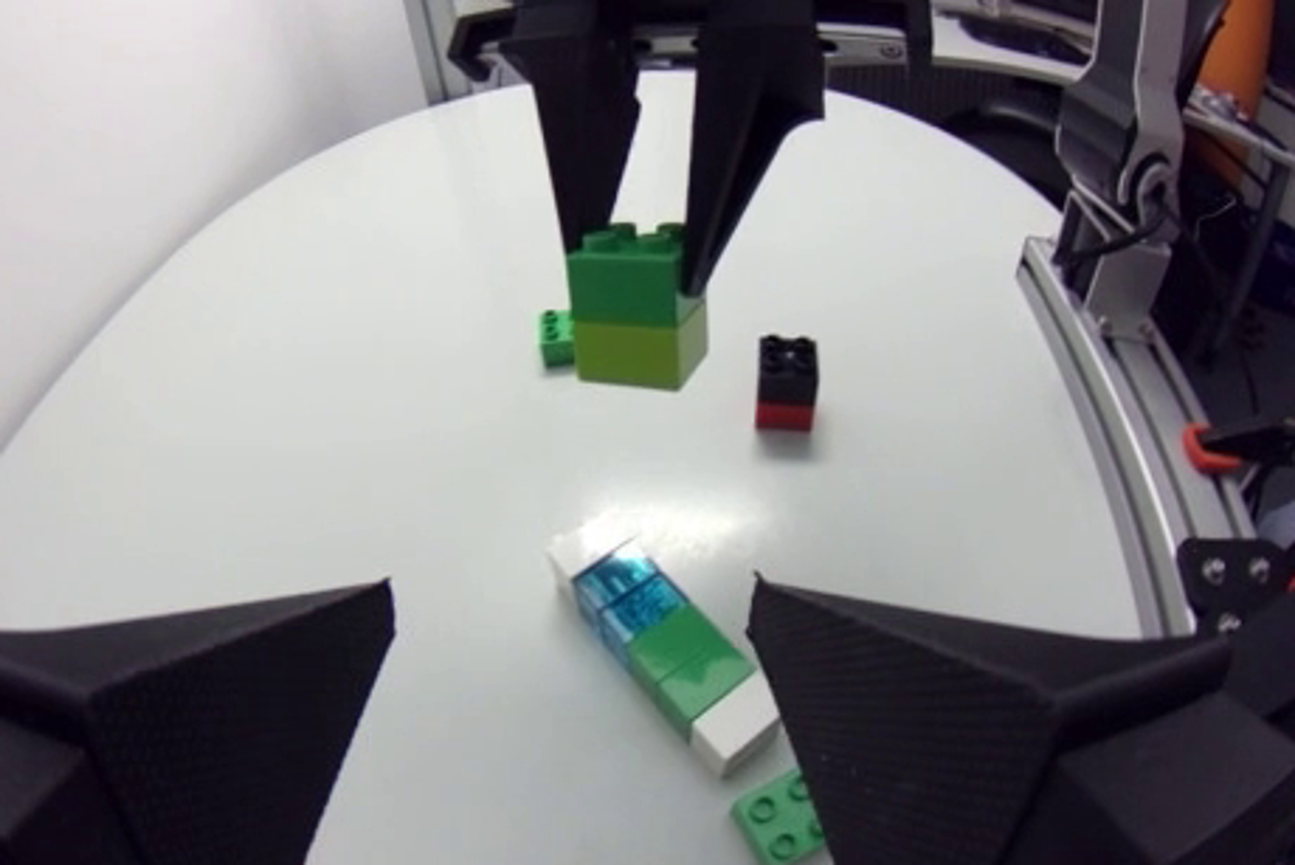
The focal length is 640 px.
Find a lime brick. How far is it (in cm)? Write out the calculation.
Location: (626, 353)
Opposite edges: (575, 345), (705, 345)
Span in pixels = 705 - 575 = 130 px
Physical span: about 3.7 cm
Depth = focal length * physical span / span in pixels = 640 * 3.7 / 130 = 18.2 cm
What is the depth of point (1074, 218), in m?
0.307
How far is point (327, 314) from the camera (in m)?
0.481
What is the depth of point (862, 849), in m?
0.060
